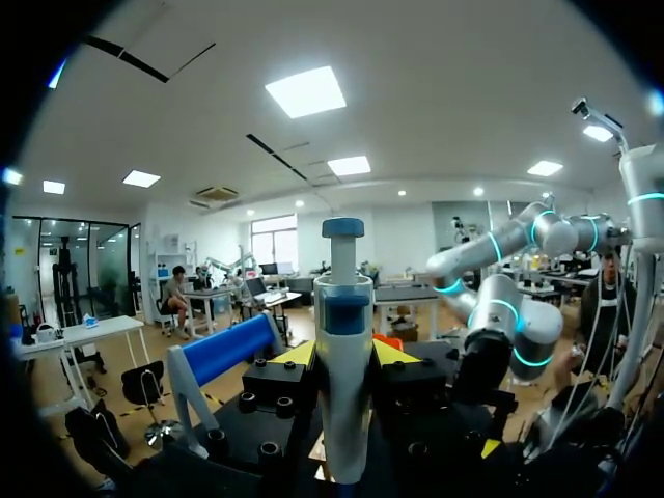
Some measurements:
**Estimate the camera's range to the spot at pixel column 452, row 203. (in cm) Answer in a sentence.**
The estimated depth of the spot at pixel column 452, row 203 from the camera is 516.3cm.

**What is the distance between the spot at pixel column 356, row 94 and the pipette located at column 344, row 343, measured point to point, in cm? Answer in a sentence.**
Measured in 3D, the distance from the spot at pixel column 356, row 94 to the pipette located at column 344, row 343 is 223.1cm.

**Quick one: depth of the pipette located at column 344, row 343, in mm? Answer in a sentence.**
In this image, the depth of the pipette located at column 344, row 343 is roughly 86mm.

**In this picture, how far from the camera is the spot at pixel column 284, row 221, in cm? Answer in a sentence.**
The distance between the lens and the spot at pixel column 284, row 221 is 593.1cm.

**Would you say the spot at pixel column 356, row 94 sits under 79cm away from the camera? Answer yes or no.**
no

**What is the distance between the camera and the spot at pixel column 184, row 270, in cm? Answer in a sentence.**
The range from the camera to the spot at pixel column 184, row 270 is 296.5cm.

